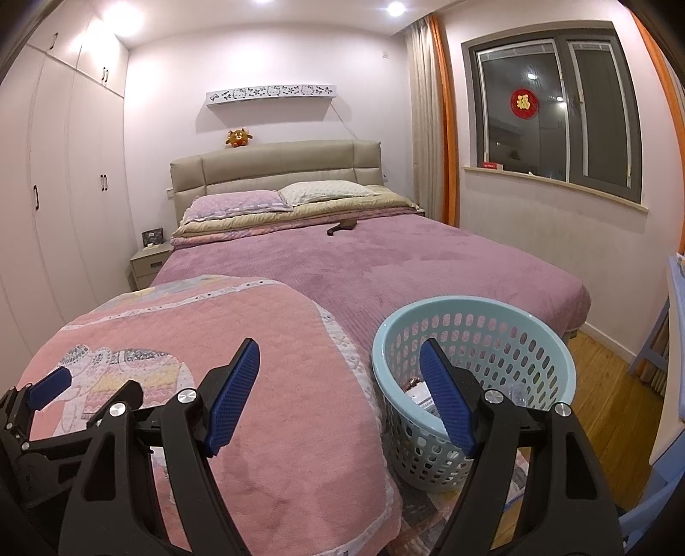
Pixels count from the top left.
What is the depth value of point (205, 160)?
A) 18.5 metres
B) 8.5 metres
C) 1.8 metres
D) 3.9 metres
-> C
distance from camera to point (264, 242)?
A) 1.4 metres
B) 0.7 metres
-> A
the camera and the blanket seen at (293, 371) more than 0.1 metres apart?
A) No
B) Yes
-> B
For point (447, 113) and point (209, 383), which is farther from the camera?
A) point (209, 383)
B) point (447, 113)
-> B
